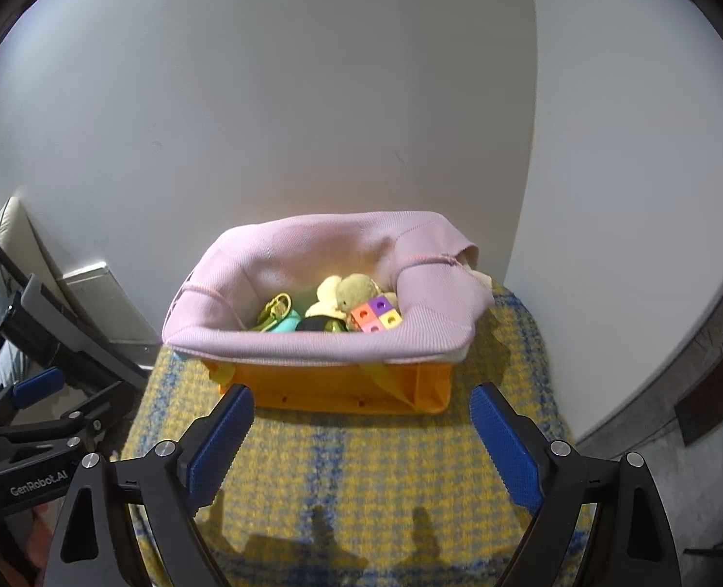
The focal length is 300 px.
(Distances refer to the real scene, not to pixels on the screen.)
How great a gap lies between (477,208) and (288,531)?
0.512 m

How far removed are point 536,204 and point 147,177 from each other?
0.650 metres

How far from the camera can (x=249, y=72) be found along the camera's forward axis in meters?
0.304

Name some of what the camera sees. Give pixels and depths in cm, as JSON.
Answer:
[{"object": "rigid orange basket", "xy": [337, 391], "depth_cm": 31.6}]

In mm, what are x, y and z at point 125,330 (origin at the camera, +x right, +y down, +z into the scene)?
(-759, 111, 736)

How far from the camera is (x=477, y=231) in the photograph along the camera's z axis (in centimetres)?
47.3

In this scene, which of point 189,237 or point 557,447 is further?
point 189,237

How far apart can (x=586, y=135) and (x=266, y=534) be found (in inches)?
21.51

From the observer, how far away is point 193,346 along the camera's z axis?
0.244 m

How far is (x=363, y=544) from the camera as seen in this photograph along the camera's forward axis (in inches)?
8.51

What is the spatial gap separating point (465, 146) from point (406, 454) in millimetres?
407

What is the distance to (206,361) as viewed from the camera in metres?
0.271

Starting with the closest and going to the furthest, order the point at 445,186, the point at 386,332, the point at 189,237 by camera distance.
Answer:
the point at 386,332
the point at 445,186
the point at 189,237

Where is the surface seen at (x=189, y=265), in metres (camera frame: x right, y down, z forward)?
(-0.361, -0.062, 0.552)

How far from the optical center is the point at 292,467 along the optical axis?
0.939 ft

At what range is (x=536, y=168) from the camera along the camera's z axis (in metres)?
0.357

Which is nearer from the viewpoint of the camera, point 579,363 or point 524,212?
point 579,363

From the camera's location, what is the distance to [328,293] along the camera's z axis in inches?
14.64
